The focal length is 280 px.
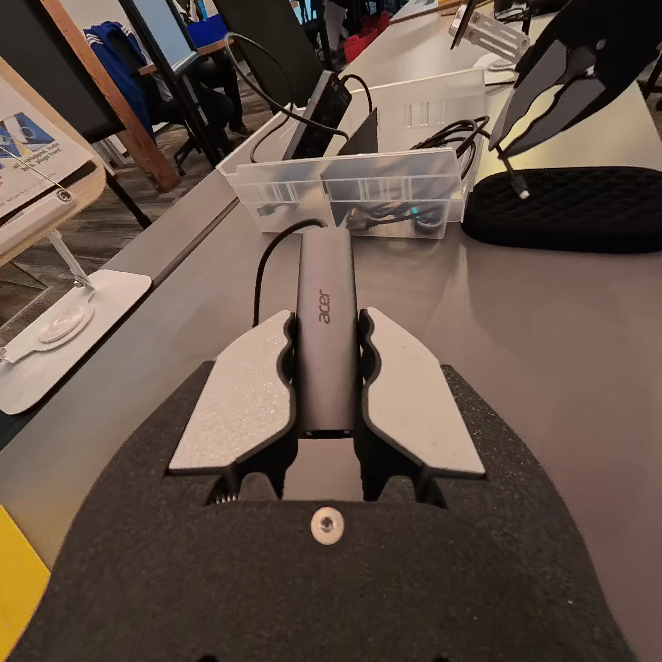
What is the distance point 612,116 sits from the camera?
0.386 m

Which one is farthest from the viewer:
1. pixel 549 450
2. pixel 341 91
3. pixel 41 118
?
pixel 341 91

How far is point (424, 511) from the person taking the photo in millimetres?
51

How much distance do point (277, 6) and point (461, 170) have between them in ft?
4.713

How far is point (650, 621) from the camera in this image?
0.130 metres

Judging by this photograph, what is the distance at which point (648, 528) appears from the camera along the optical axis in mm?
148

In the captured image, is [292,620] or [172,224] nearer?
[292,620]

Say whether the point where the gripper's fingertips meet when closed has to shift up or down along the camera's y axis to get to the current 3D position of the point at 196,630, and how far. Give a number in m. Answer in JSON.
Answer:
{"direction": "down", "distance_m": 0.050}

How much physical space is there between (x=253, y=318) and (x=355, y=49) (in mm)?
4858

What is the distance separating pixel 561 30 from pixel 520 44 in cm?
57.6

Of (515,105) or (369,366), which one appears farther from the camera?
(515,105)

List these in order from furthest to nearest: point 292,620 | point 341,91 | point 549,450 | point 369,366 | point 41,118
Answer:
point 341,91
point 41,118
point 549,450
point 369,366
point 292,620

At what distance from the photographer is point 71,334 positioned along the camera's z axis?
370mm

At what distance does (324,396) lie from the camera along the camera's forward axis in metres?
0.106

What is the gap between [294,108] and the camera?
0.434 meters

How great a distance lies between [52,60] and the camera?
614 mm

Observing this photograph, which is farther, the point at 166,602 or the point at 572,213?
the point at 572,213

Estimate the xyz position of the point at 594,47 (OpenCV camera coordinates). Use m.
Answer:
(0.232, -0.251, 0.245)

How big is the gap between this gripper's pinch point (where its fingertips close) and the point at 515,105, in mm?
330

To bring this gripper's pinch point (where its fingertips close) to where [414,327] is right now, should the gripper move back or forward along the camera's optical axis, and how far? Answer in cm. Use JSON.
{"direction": "forward", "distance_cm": 11.6}

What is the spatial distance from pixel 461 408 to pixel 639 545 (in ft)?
0.550

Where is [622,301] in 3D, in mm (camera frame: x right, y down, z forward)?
(237, -24, 225)

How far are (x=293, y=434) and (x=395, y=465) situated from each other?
27mm

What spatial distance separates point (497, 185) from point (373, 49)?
1290mm

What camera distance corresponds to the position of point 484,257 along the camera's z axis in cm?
29.0

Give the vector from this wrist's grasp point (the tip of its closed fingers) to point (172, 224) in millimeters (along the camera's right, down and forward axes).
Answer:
(-298, -192, 380)

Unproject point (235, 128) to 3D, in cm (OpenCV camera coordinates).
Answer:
(-107.8, -229.4, 313.9)
